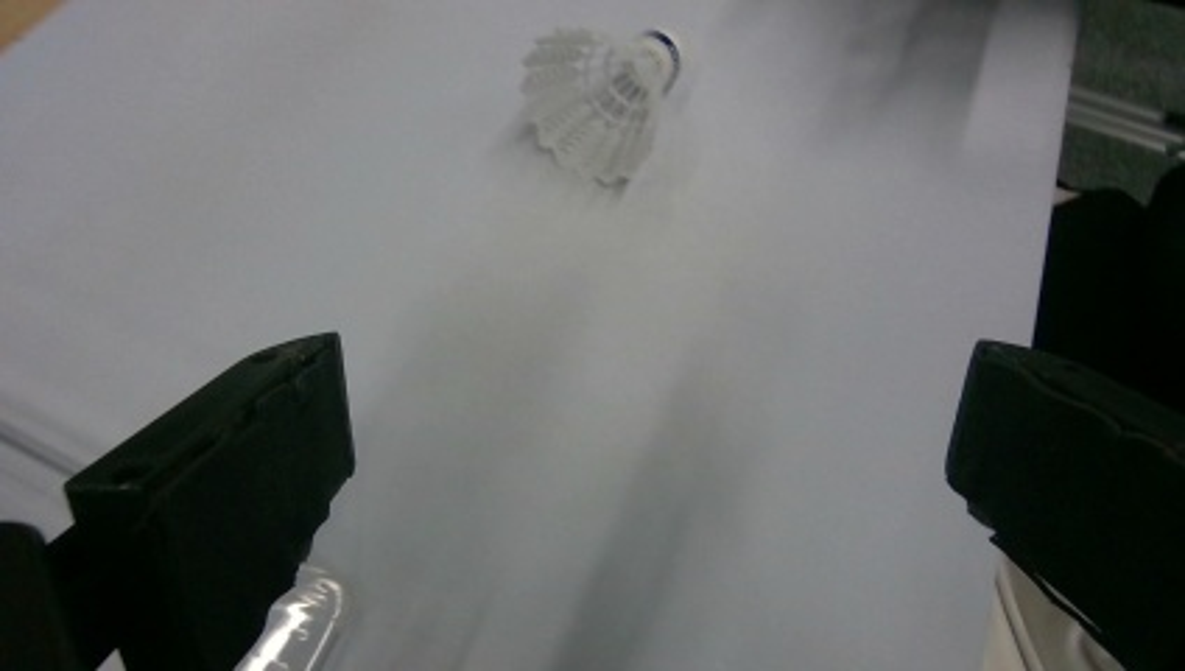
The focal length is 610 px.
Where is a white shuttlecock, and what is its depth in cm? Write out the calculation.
Position in the image: (582, 121)
Opposite edges: (528, 103), (659, 108)
Size in the image = sqrt((659 - 528)**2 + (108 - 103)**2) = 131 px
Physical size ~ 6.2 cm
Distance from the camera = focal length * physical size / size in the image = 610 * 6.2 / 131 = 28.9 cm
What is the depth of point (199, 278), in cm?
24.7
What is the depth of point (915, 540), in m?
0.206
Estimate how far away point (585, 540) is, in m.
0.205
